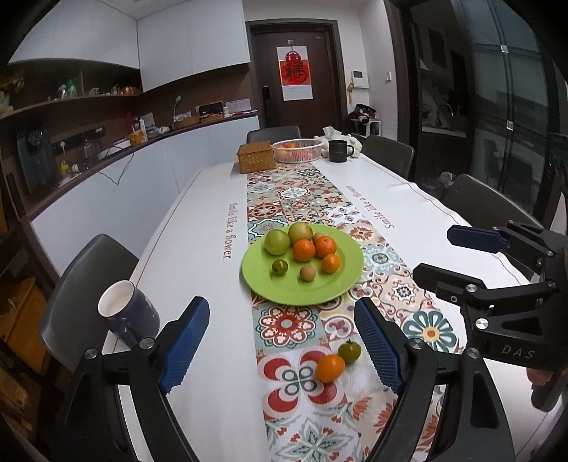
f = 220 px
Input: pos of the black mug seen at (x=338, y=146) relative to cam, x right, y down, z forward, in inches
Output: (9.8, -16.3, 34.4)
